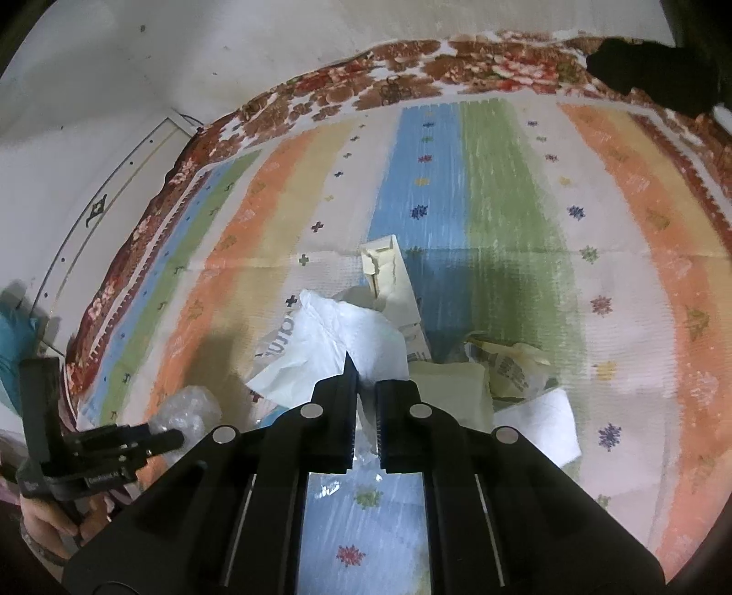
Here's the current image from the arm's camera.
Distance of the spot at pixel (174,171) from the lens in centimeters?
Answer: The spot at pixel (174,171) sits about 89.2cm away.
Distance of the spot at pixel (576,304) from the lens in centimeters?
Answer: The spot at pixel (576,304) sits about 20.0cm away.
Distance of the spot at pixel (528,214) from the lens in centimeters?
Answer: The spot at pixel (528,214) sits about 26.6cm away.
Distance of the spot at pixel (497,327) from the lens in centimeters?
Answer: The spot at pixel (497,327) sits about 22.0cm away.
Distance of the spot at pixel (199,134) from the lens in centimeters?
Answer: The spot at pixel (199,134) sits about 96.6cm away.
